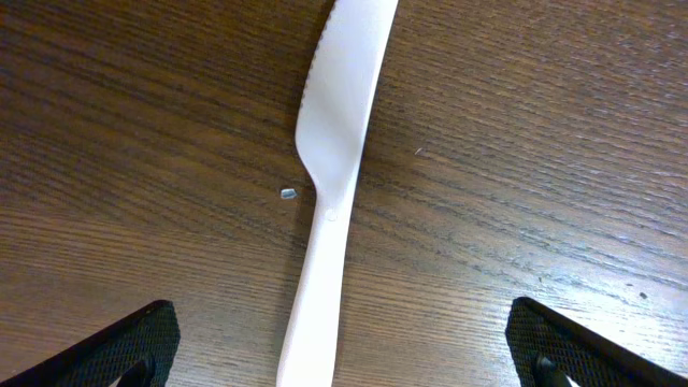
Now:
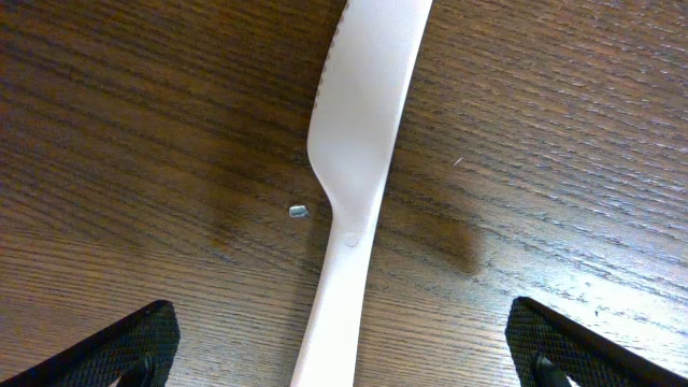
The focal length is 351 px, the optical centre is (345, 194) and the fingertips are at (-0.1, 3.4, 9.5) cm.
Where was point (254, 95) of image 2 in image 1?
[251, 97]
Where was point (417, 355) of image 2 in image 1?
[392, 319]
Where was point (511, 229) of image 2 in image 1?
[465, 207]
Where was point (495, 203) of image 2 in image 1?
[450, 185]
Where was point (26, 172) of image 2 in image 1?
[59, 162]
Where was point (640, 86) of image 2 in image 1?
[558, 89]
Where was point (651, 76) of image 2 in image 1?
[567, 82]
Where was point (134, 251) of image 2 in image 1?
[150, 229]
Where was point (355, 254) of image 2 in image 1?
[336, 229]
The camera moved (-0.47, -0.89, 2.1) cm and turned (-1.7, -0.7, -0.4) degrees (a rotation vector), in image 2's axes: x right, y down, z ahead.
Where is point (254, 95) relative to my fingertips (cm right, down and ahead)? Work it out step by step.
Same point in image 1: (251, 97)
Lens distortion: small, but the point shifts too little to triangulate reliably
Depth by eye ≈ 9.1 cm
Right of the camera = (x − centre x) × depth / focal length = (254 − 345) × 9.1 / 351 = -2.4 cm
Down from the camera = (y − centre y) × depth / focal length = (95 − 194) × 9.1 / 351 = -2.6 cm
Offset = (right, down, depth) − fingertips = (-2.4, -2.6, 9.1) − (-0.1, 3.4, 9.5) = (-2.3, -6.0, -0.4) cm
Would closing now pinch that exact spot? no
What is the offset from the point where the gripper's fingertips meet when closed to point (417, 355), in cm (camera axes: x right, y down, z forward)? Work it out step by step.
Same point in image 1: (392, 319)
Lens distortion: small
Without the rotation = (392, 319) rotated by (1.7, 0.7, 0.4) degrees = (395, 308)
Shift in y = 308 − 355 = -47 px
Pixels from centre = 308 − 194 = 114 px
Depth = (focal length × move down − pixels from centre × move ahead) / shift = (351 × (-0.89) − 114 × 2.1) / (-47) = (-312.39 − 239.4) / (-47) = -551.79 / (-47) = 11.7 cm
Right of the camera = (x − centre x) × depth / focal length = (417 − 345) × 11.7 / 351 = 2.4 cm
Down from the camera = (y − centre y) × depth / focal length = (355 − 194) × 11.7 / 351 = 5.4 cm
Offset = (right, down, depth) − fingertips = (2.4, 5.4, 11.7) − (-0.1, 3.4, 9.5) = (2.5, 2.0, 2.2) cm
Would closing now pinch that exact spot? no
